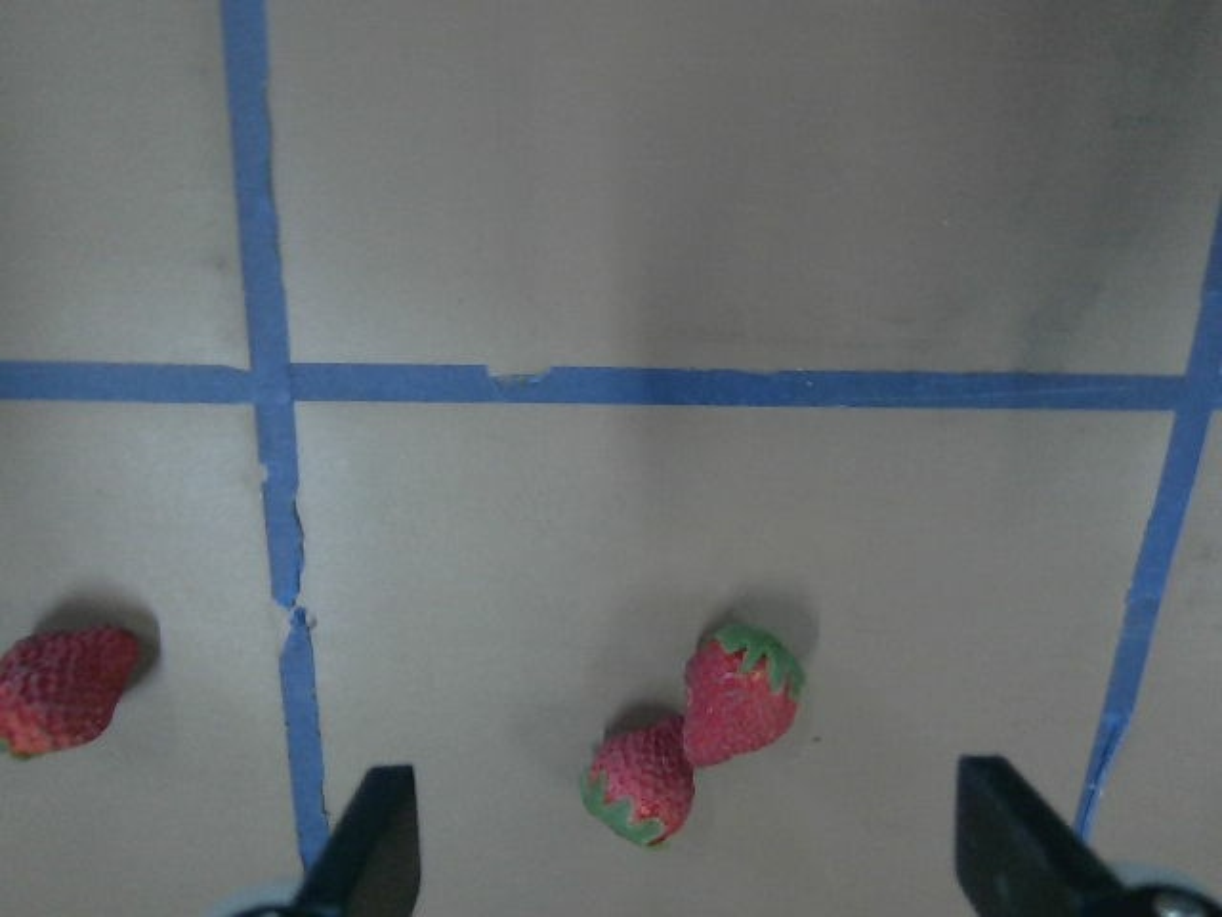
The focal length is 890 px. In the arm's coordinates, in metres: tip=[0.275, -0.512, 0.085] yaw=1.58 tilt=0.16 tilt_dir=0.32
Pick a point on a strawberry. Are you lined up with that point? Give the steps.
Strawberry: pixel (65, 677)
Spot straight below the gripper: (644, 588)
Offset right in the picture ≈ -0.148 m
Offset up in the picture ≈ -0.010 m
Picture right, in the arm's axes = (cos(yaw), sin(yaw)) = (cos(1.58), sin(1.58)) = (-0.009, 1.000)
Picture up, in the arm's axes = (-sin(yaw), cos(yaw)) = (-1.000, -0.009)
Move = offset right × picture right + offset up × picture up = -0.148 × (-0.009, 1.000) + (-0.010) × (-1.000, -0.009) = (0.011, -0.148) m
Target = tip + move = (0.275, -0.512) + (0.011, -0.148) = (0.286, -0.660) m
Length of the move = √(0.011² + (-0.148)²) = 0.148 m
Lined up (within 0.02 m)? 0.148 ≥ 0.02, so no
